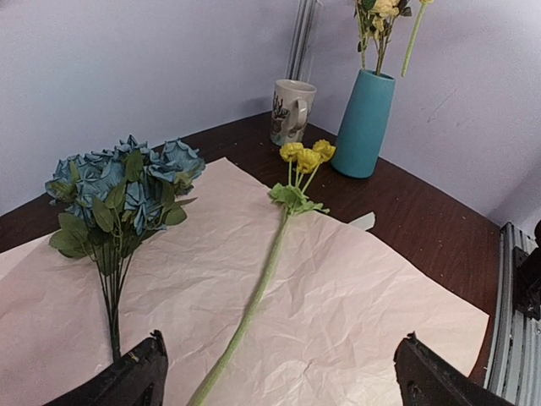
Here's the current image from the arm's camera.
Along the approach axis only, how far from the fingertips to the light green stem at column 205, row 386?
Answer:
About 7.2 centimetres.
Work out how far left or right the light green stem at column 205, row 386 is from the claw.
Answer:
Left: 7.0 centimetres.
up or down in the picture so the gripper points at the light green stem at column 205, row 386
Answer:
Down.
